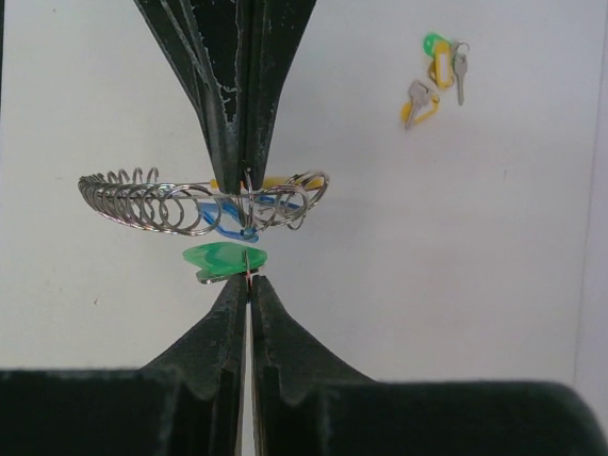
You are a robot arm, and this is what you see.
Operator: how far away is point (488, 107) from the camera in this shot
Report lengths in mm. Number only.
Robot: 544
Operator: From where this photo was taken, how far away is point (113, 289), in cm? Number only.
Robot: 33.8
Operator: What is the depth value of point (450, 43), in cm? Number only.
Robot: 50.7
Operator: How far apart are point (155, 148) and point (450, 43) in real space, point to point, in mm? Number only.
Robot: 342
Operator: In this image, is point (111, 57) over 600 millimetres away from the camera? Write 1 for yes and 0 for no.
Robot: 0
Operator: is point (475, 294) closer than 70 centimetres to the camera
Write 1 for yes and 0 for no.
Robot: 1
